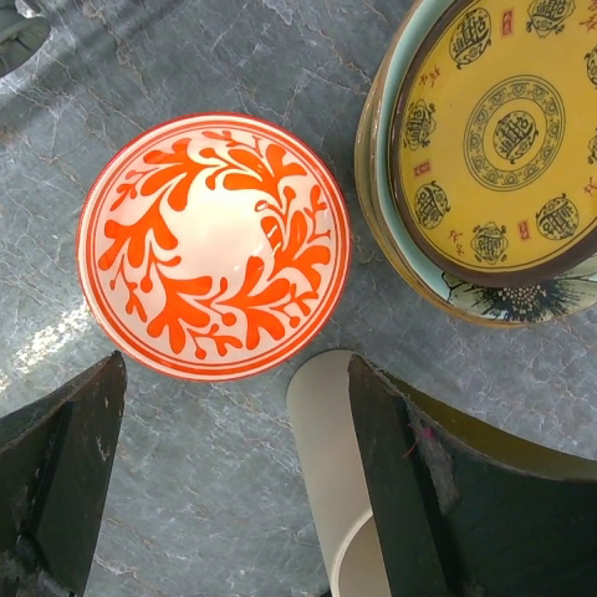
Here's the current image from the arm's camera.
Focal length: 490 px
Find the yellow-and-dark patterned plate and give the pixel.
Answer:
column 519, row 123
Where in the image can you see a tall beige cup?
Answer:
column 338, row 473
Where in the image do you see the red-and-white bowl, and how far from the camera (in centimeters)?
Answer:
column 213, row 243, 24.6 cm
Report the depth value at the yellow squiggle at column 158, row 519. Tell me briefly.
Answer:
The camera can't see the yellow squiggle from here.
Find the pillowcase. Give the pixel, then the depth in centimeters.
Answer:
I can't find the pillowcase in this picture.
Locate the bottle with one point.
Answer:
I can't find the bottle in this picture.
